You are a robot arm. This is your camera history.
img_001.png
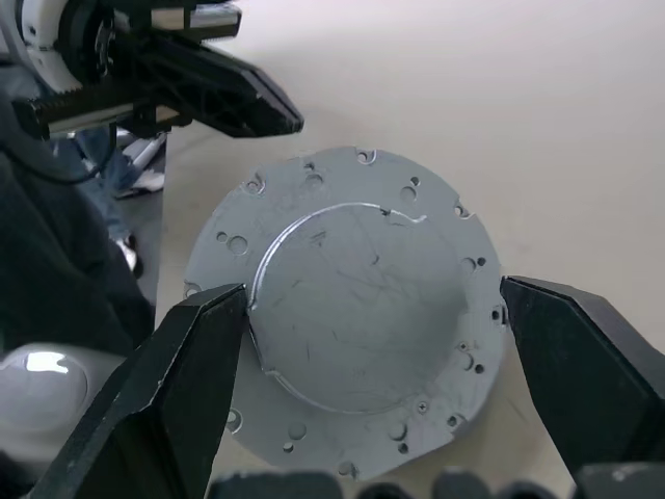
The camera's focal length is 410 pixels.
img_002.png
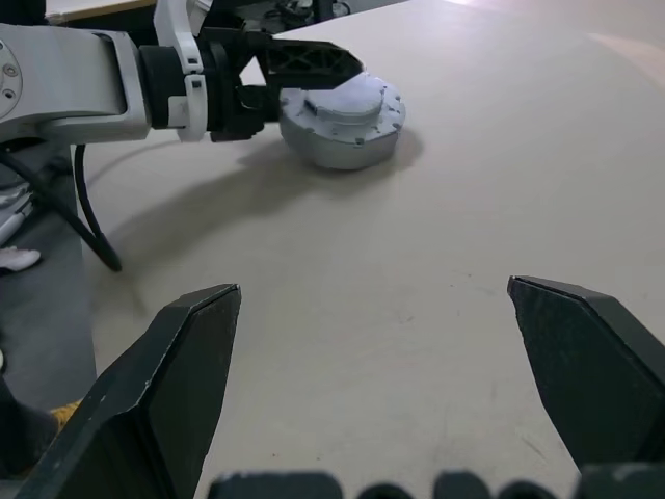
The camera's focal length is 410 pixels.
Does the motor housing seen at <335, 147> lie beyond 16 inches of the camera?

No.

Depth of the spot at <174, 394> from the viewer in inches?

From the viewpoint of this photo, the spot at <174, 394> is 2.6 inches away.

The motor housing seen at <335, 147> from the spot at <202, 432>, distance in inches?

The straight-line distance between the motor housing seen at <335, 147> and the spot at <202, 432> is 8.8 inches.

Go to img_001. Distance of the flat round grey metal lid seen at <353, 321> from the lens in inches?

The flat round grey metal lid seen at <353, 321> appears at a camera distance of 4.1 inches.

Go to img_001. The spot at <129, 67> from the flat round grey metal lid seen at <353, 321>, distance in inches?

The straight-line distance between the spot at <129, 67> and the flat round grey metal lid seen at <353, 321> is 5.8 inches.

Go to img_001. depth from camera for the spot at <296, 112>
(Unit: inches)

From where the picture was taken, the spot at <296, 112> is about 6.5 inches away.

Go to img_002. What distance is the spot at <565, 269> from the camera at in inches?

The spot at <565, 269> lies at roughly 7.8 inches from the camera.

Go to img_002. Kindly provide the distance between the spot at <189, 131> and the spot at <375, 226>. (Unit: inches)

Between the spot at <189, 131> and the spot at <375, 226>, the distance is 5.0 inches.

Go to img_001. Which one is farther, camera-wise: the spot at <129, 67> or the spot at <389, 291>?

Looking at the spot at <129, 67> and the spot at <389, 291>, the one further back is the spot at <129, 67>.

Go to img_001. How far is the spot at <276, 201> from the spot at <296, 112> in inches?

The vector from the spot at <276, 201> to the spot at <296, 112> has a length of 2.7 inches.

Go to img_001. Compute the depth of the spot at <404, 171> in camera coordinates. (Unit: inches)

The spot at <404, 171> sits 4.5 inches from the camera.

